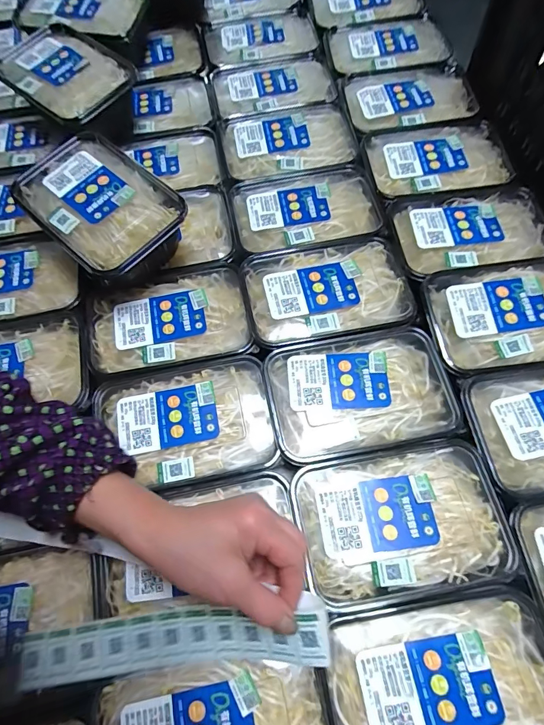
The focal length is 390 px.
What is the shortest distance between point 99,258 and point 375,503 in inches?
14.13

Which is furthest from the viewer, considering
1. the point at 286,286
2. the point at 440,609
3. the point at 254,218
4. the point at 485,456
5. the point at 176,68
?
the point at 176,68

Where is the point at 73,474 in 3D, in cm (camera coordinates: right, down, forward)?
(-14.2, 8.0, 27.3)

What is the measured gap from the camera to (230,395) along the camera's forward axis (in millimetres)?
404

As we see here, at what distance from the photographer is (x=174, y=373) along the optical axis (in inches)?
16.23

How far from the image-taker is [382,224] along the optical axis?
0.49 metres

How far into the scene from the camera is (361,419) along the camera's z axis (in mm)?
384

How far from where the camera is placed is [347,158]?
54.3cm

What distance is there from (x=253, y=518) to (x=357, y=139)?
52.5 centimetres

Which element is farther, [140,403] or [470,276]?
[470,276]

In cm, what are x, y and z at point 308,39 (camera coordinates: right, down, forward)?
(5.7, -51.8, 65.9)

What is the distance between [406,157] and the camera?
1.751ft

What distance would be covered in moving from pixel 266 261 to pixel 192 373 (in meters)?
0.16

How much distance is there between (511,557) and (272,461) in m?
0.22

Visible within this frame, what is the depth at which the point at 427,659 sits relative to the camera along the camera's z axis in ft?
0.98

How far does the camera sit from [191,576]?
0.25m

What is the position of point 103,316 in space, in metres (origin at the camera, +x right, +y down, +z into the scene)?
(-0.189, -0.051, 0.438)

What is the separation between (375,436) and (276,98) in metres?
0.52

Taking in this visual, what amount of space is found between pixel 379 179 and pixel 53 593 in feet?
1.91

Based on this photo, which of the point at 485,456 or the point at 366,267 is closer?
the point at 485,456

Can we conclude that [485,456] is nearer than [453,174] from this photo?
Yes

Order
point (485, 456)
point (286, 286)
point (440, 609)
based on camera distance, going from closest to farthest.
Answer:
point (440, 609), point (485, 456), point (286, 286)

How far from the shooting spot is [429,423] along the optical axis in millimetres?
393
